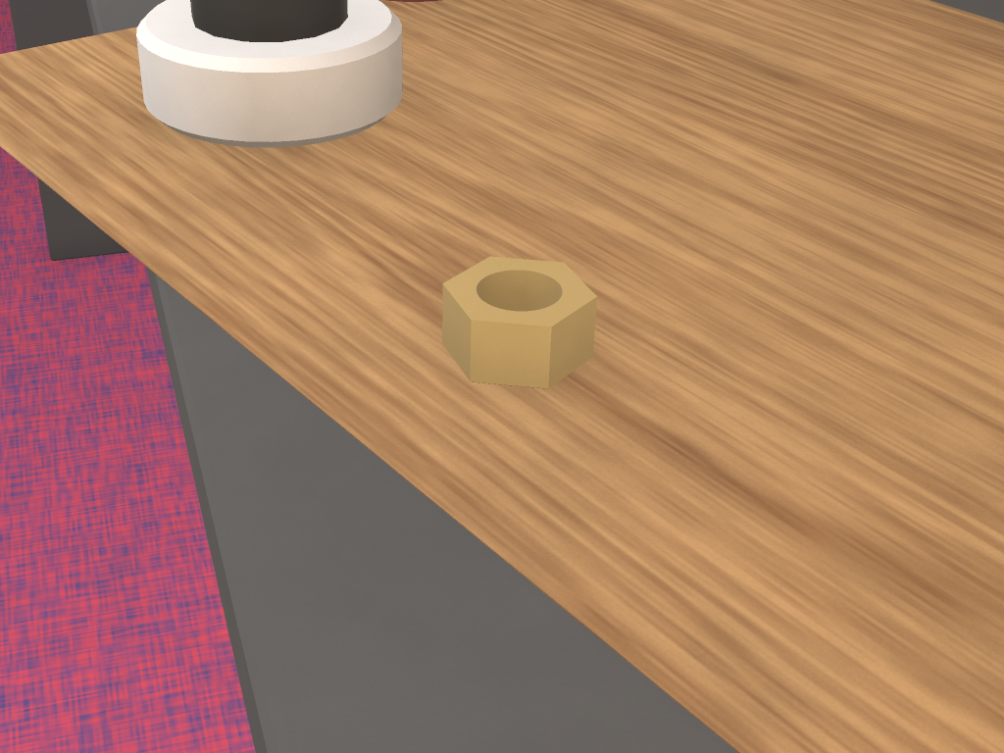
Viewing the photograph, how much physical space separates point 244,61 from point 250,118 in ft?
0.069

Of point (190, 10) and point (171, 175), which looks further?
point (190, 10)

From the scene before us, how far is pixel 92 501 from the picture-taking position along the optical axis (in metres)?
1.509

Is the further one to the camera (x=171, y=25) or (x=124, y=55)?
(x=124, y=55)

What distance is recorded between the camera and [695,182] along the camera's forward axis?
52.1 cm

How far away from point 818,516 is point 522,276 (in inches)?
4.57

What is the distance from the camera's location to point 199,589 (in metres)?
1.394

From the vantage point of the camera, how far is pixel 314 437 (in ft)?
1.235

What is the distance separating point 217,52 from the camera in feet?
1.718

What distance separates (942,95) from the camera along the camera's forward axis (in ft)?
1.980

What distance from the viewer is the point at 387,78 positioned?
55.2 cm

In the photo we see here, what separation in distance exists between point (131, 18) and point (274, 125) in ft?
0.579

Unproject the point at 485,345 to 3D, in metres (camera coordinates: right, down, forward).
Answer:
(-0.004, -0.009, 0.394)

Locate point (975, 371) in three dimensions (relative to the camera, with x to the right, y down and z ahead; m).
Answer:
(0.138, -0.002, 0.413)

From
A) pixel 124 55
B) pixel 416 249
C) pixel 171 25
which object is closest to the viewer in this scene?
pixel 416 249

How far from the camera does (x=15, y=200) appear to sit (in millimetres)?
2127

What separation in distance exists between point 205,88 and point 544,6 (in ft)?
0.740
